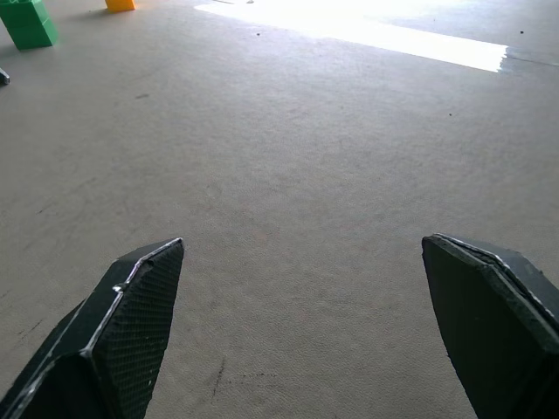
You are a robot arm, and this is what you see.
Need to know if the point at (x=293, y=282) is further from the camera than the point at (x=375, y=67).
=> No.
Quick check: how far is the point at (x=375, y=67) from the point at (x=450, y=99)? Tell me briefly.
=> About 6.4 centimetres apart.
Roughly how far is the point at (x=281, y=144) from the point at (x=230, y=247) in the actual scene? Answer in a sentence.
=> That's roughly 7.3 centimetres.
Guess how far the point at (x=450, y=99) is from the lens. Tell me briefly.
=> Somewhere near 20.8 centimetres.
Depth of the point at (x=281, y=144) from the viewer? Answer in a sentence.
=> The camera is 18.4 centimetres from the point at (x=281, y=144).
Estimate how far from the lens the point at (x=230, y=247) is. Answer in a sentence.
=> I'd estimate 13.6 centimetres.
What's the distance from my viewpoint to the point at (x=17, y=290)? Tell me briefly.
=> Maybe 12.7 centimetres.
